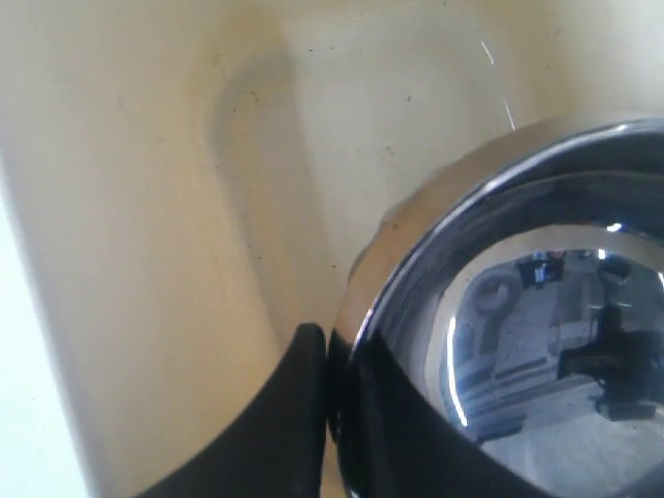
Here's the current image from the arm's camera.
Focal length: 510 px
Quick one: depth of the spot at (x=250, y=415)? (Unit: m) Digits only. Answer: 0.079
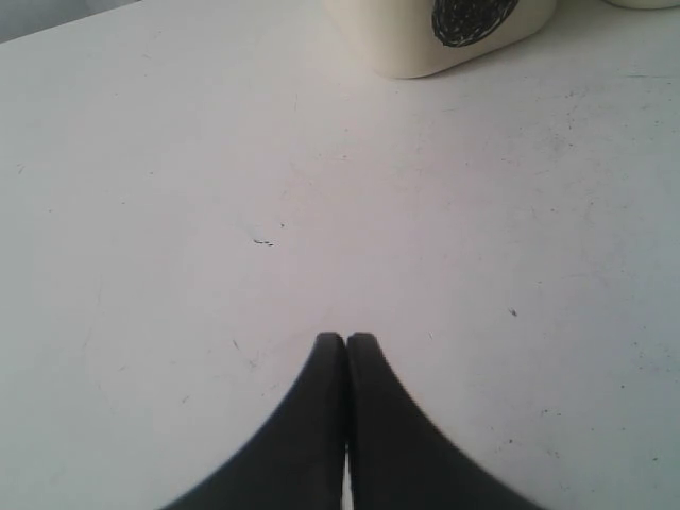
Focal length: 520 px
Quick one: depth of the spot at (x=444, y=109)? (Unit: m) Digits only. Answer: 0.363
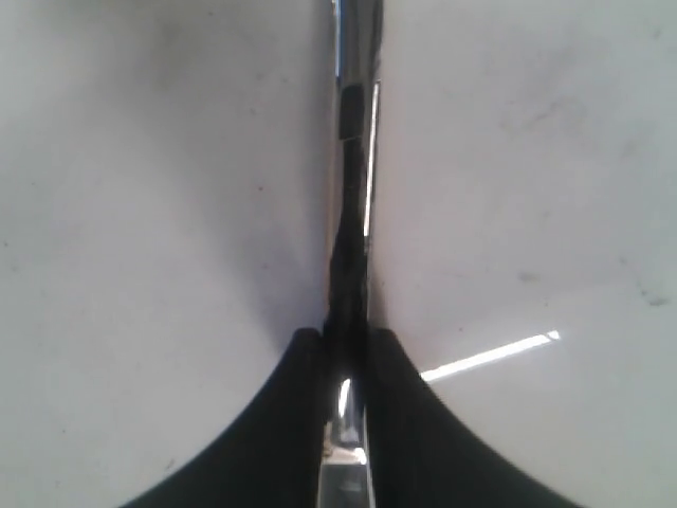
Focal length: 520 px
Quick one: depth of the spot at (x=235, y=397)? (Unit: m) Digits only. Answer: 0.126
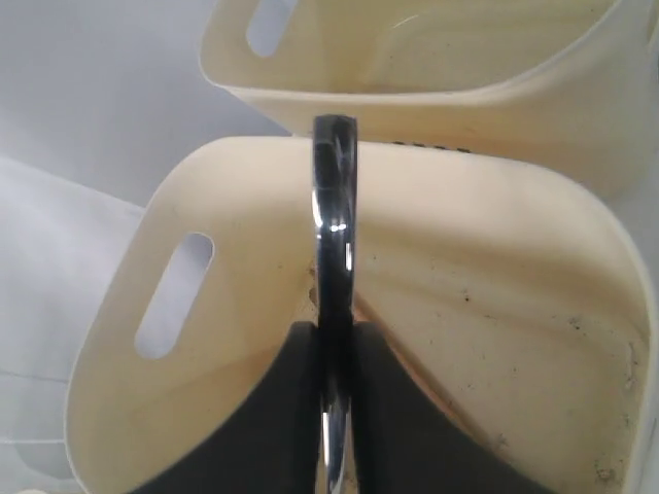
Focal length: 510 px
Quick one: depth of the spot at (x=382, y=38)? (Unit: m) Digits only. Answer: 0.406
